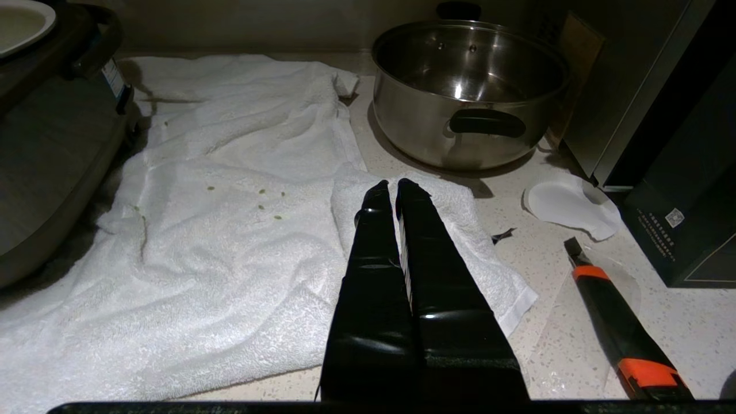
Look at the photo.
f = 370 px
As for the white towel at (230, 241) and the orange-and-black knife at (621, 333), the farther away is the white towel.
